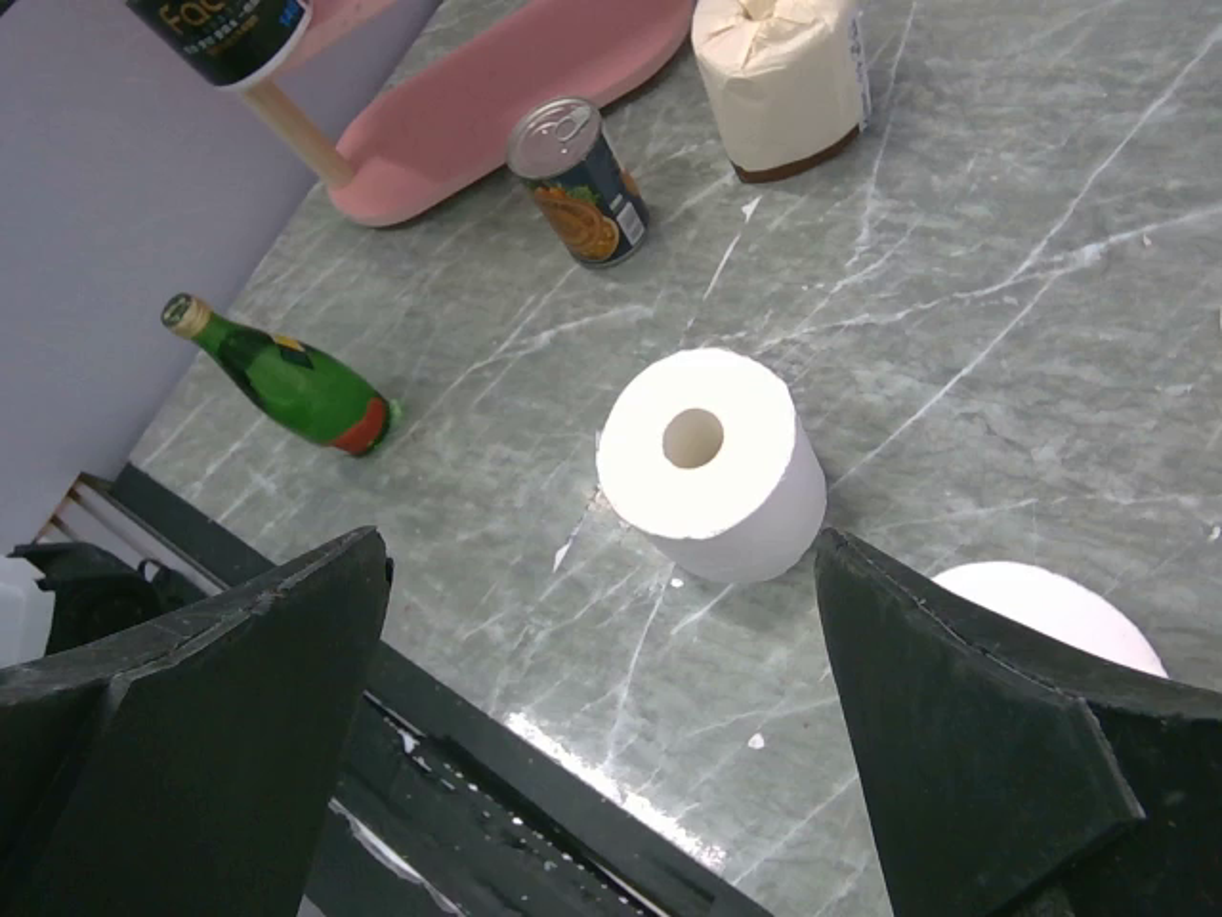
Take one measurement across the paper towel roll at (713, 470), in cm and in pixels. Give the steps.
Physical size ≈ 10.6 cm
Edges: (655, 541), (785, 386)
Apparent size = √((785 - 655)² + (541 - 386)²) = 202 px
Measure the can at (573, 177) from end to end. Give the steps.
Physical size ≈ 12.6 cm
Edges: (537, 107), (618, 261)
Apparent size = √((618 - 537)² + (261 - 107)²) = 174 px
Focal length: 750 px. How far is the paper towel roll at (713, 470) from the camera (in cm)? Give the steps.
Distance from the camera = focal length · physical size / apparent size = 750 · 10.6 / 202 = 39.4 cm
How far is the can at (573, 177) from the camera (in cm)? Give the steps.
Distance from the camera = focal length · physical size / apparent size = 750 · 12.6 / 174 = 54.3 cm
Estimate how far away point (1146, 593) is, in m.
0.385
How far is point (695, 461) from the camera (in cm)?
41.0
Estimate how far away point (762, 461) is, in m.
0.382
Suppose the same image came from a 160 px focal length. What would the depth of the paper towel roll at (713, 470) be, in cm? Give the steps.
Distance from the camera = focal length · physical size / apparent size = 160 · 10.6 / 202 = 8.4 cm
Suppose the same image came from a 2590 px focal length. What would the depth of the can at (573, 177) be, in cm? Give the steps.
Distance from the camera = focal length · physical size / apparent size = 2590 · 12.6 / 174 = 187.6 cm
